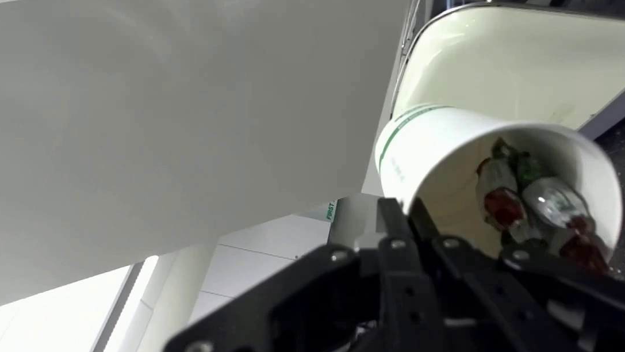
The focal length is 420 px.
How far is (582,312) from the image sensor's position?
10.5 cm

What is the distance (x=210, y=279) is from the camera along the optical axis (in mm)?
3988

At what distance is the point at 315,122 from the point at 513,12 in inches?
27.32

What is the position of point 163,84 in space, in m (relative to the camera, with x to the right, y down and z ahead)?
(-0.248, -0.152, 0.707)

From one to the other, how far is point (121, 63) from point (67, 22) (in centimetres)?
9.2

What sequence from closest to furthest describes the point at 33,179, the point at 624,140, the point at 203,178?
the point at 624,140 < the point at 33,179 < the point at 203,178

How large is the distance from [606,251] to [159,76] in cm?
66.8

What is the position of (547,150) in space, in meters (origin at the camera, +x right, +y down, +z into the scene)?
(0.103, -0.011, 0.183)

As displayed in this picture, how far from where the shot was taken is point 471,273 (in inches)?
4.13

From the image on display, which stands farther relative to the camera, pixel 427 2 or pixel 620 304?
pixel 427 2

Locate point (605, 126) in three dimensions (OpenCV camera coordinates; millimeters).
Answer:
(220, -37, 312)

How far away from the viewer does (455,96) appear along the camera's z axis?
33.3cm

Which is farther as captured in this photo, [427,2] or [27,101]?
[27,101]

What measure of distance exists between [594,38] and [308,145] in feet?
2.52

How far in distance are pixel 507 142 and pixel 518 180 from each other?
0.071ft

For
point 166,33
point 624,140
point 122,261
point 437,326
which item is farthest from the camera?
point 122,261

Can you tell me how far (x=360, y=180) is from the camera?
1.25m

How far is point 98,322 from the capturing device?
3040 millimetres

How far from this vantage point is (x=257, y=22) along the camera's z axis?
26.93 inches

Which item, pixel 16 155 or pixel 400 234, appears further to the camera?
pixel 16 155

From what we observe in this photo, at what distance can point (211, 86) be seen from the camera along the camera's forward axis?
2.462 ft

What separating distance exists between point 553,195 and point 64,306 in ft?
11.57

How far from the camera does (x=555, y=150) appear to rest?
0.582 ft
